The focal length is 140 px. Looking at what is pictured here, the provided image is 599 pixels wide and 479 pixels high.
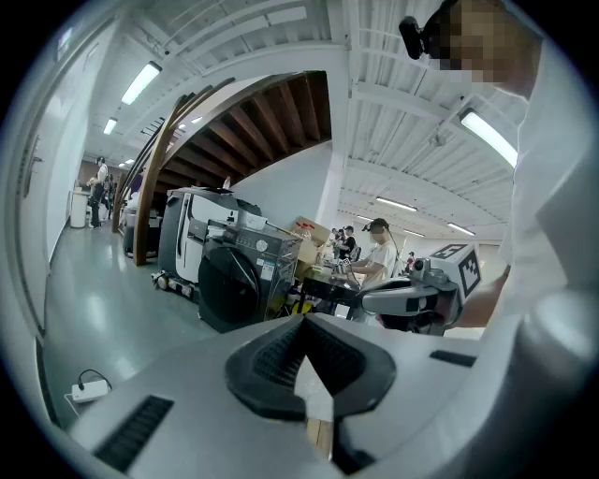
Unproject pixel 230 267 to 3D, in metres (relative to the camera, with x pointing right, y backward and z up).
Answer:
(-0.436, -0.791, -0.153)

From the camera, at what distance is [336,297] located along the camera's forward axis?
3.571 feet

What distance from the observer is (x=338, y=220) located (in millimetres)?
5291

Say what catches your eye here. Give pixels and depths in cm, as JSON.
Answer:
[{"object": "washing machine", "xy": [239, 276], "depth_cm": 77.8}]

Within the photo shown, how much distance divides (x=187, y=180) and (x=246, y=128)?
1326 millimetres

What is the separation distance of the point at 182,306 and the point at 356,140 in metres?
3.26

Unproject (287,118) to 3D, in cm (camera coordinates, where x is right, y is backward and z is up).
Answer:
(-19.0, -144.7, 157.6)

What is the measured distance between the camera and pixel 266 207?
7.592 ft

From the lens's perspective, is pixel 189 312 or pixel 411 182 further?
pixel 411 182

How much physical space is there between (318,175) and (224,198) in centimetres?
157.1

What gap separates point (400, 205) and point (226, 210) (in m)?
4.14

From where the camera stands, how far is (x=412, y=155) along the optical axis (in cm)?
181.8

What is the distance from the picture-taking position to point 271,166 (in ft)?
7.33

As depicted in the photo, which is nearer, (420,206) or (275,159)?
(275,159)

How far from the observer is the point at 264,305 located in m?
0.80

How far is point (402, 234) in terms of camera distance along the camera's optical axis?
4.81m

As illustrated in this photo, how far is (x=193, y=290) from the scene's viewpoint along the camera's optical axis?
3.587ft

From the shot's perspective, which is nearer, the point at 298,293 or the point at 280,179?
the point at 298,293
